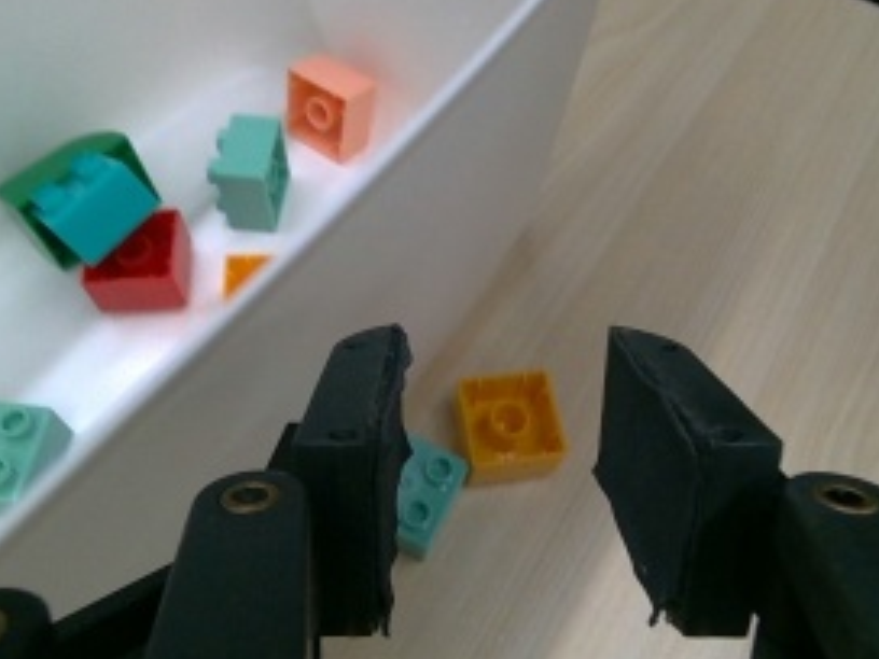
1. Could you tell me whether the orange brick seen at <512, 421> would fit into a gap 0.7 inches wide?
no
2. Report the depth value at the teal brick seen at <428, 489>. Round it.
about 9 inches
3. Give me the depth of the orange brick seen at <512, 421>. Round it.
about 9 inches
